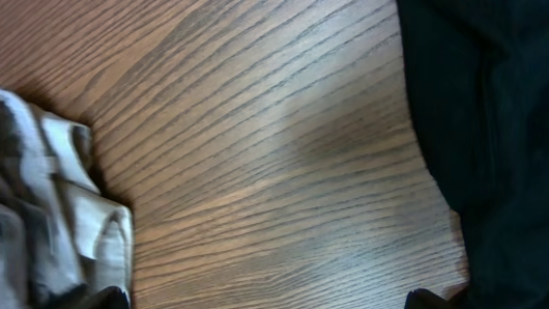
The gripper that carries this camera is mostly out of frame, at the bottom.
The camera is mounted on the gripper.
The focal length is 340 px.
Where's the black garment @ (501, 54) relative to the claw, left or right? -> right
How far should I advance the hand so its fingertips are level with the black garment @ (501, 54)? Report lengths in cm. Round it. Number only. -> 9
